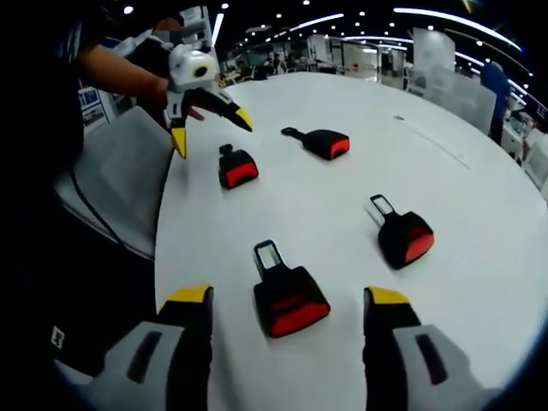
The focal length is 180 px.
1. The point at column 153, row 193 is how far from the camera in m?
0.30
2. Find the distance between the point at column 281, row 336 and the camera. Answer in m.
0.11
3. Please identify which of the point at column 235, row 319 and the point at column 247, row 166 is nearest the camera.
point at column 235, row 319
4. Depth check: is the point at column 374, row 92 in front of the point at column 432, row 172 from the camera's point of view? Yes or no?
No
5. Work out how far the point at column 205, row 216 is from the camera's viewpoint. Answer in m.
0.23
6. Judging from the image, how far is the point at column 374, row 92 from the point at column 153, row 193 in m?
0.91
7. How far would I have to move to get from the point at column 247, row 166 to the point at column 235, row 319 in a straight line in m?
0.19
